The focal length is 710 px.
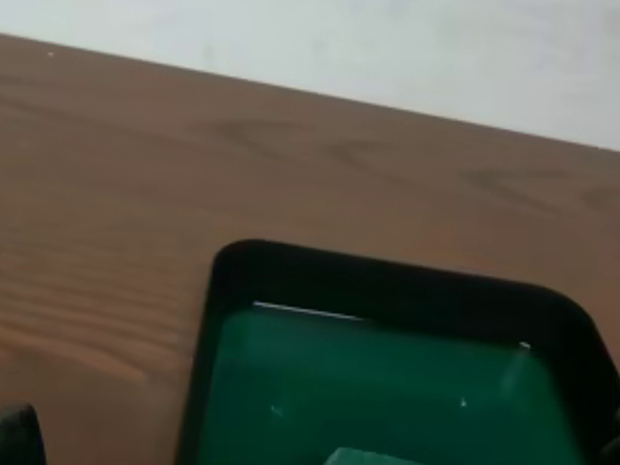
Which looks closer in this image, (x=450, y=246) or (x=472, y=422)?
(x=472, y=422)

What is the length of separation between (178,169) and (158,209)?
0.155 feet

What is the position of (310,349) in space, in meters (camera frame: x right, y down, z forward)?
(0.000, 0.057, 0.351)

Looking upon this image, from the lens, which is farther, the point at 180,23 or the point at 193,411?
the point at 180,23

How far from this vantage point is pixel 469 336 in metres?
0.376

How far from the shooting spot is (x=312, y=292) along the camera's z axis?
365 millimetres

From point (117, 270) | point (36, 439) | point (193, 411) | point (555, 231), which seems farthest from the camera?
point (555, 231)

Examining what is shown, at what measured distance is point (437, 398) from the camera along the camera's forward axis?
1.117 ft

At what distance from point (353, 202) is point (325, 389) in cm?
17.2

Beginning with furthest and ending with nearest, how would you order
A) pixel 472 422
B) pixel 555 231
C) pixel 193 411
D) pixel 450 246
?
pixel 555 231 → pixel 450 246 → pixel 472 422 → pixel 193 411

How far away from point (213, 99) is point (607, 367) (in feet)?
1.180

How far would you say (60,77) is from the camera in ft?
1.780

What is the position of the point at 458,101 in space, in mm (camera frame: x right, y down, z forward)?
(129, -113, 609)

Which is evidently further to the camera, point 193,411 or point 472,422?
point 472,422

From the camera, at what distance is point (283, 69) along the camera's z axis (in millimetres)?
592

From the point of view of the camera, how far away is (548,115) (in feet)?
2.022

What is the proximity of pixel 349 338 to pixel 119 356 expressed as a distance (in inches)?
4.40

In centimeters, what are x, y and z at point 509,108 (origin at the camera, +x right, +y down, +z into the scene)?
(17.4, -10.8, 61.3)

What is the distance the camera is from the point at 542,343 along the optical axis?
37.0cm

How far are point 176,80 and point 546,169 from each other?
31.1cm

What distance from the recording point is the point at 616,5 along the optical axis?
562 millimetres

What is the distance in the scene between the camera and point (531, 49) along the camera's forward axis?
0.582 meters

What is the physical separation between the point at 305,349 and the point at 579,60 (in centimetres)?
38.8
